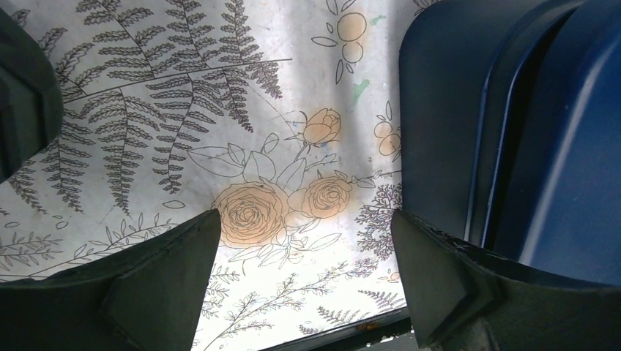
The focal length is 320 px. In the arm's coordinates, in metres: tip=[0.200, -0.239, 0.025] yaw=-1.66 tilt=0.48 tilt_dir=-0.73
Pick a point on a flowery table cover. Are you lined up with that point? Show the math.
Flowery table cover: at (231, 94)
Going straight down, the gripper lands at: (298, 200)
Gap right in the picture: about -0.027 m
Gap up in the picture: about 0.057 m
Picture right, in the arm's axes = (cos(yaw), sin(yaw)) = (cos(-1.66), sin(-1.66)) = (-0.089, -0.996)
Picture up, in the arm's axes = (-sin(yaw), cos(yaw)) = (0.996, -0.089)
Move = gap right * picture right + gap up * picture up = -0.027 * (-0.089, -0.996) + 0.057 * (0.996, -0.089) = (0.059, 0.022) m
Target = tip + move = (0.200, -0.239) + (0.059, 0.022) = (0.259, -0.217) m
Length of the move = sqrt(0.059^2 + 0.022^2) = 0.063 m
Lined up (within 0.02 m)? 0.063 >= 0.02, so no
